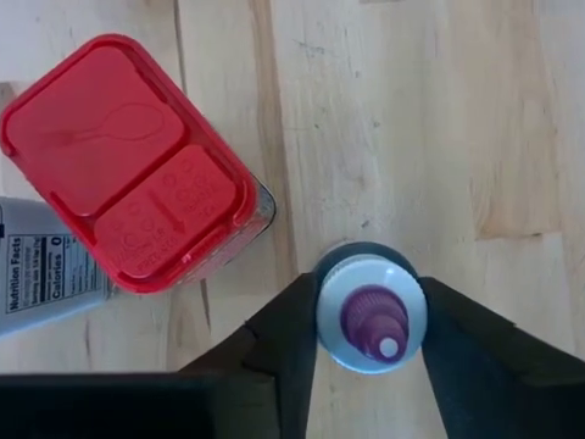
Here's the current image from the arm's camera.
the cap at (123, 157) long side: 0.065 m.
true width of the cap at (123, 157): 0.046 m.
